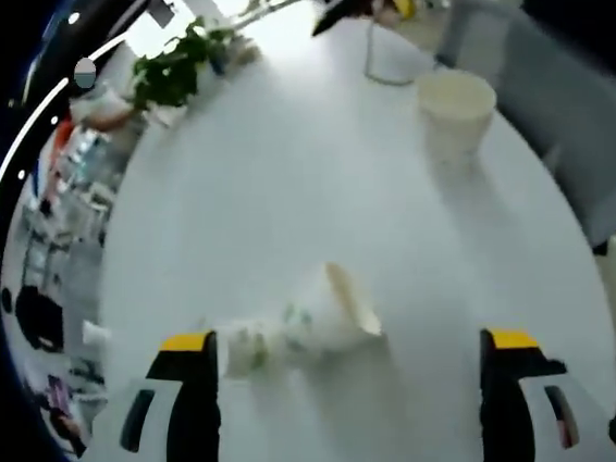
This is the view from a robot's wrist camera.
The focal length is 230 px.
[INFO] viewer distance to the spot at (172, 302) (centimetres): 33.1
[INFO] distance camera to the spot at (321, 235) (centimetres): 25.6
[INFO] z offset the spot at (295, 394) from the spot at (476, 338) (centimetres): 5.1
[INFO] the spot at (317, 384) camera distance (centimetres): 19.6
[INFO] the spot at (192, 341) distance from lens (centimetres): 8.8
